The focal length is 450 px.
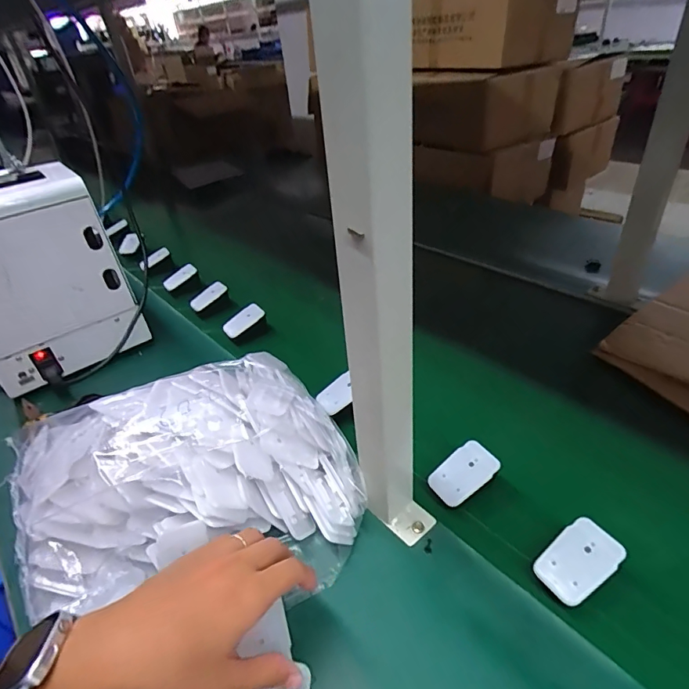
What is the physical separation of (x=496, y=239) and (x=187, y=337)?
0.887 meters

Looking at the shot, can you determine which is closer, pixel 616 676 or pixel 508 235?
pixel 616 676

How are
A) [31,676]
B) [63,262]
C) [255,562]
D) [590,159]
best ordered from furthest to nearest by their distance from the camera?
[590,159] > [63,262] > [255,562] > [31,676]

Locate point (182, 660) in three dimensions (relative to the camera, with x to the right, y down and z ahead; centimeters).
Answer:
(-9.7, 18.9, 27.0)

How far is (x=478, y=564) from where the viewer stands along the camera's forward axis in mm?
410

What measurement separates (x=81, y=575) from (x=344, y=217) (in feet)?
1.279

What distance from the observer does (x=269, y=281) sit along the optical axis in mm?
1617

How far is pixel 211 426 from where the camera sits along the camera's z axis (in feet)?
1.427

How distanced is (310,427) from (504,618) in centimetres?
23.7

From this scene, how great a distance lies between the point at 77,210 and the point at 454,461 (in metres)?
0.563

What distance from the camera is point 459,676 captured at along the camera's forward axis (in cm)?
34.1

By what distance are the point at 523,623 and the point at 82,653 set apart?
1.043ft

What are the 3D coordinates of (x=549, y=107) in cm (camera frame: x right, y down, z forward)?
(64.3, -74.4, 141.4)

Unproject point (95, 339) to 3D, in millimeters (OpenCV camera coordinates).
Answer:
(-382, -8, 690)

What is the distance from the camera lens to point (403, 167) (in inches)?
10.44

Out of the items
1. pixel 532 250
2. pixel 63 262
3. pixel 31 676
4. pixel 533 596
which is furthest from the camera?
pixel 532 250

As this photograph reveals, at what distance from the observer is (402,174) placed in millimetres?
267

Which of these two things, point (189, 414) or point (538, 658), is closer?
point (538, 658)

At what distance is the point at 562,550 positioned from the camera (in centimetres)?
38.8

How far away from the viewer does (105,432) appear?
1.497 ft

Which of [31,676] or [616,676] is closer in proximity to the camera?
[31,676]

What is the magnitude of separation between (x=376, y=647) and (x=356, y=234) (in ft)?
1.066

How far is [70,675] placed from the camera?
255 mm
